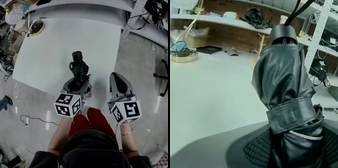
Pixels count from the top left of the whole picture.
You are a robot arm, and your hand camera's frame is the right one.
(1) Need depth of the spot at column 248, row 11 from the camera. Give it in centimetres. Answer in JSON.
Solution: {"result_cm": 82.0}
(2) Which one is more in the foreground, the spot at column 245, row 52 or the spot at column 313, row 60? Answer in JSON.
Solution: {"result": "spot at column 313, row 60"}
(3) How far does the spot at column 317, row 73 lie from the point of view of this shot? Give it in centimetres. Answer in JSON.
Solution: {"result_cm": 95.1}
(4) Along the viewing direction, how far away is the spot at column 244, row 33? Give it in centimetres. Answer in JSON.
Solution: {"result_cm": 147.5}
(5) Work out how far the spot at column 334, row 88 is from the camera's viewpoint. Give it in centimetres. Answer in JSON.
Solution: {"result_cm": 134.4}
